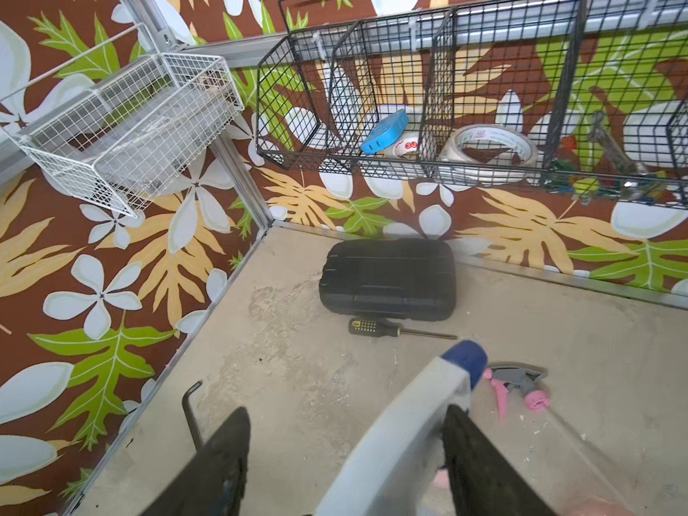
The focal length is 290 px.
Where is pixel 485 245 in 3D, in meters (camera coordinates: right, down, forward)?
(0.285, -0.023, 0.582)

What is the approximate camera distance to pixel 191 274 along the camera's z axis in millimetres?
676

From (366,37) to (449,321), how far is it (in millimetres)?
429

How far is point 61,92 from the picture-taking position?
1.390ft

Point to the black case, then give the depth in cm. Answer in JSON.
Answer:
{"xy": [386, 279], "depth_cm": 52.5}

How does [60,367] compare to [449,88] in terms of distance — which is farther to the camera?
[60,367]

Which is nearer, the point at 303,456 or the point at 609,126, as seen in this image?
the point at 609,126

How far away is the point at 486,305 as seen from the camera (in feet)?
1.721

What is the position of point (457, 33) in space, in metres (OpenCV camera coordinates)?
(0.125, -0.231, 0.318)

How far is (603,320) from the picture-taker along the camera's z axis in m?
0.464

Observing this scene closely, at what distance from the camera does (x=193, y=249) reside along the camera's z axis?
2.188 feet

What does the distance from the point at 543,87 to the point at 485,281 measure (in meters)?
0.313

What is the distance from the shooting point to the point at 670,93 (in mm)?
306

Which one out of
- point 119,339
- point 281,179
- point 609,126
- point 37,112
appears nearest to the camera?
point 609,126

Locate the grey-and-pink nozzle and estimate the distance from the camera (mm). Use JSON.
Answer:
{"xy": [516, 378], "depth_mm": 431}

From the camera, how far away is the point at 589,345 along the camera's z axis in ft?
1.474

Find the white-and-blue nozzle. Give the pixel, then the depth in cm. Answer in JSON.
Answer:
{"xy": [416, 425], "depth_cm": 7.8}

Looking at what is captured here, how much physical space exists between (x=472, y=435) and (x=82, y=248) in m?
0.622

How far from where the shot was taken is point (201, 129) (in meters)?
0.455

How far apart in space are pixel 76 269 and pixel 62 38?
32.1 centimetres
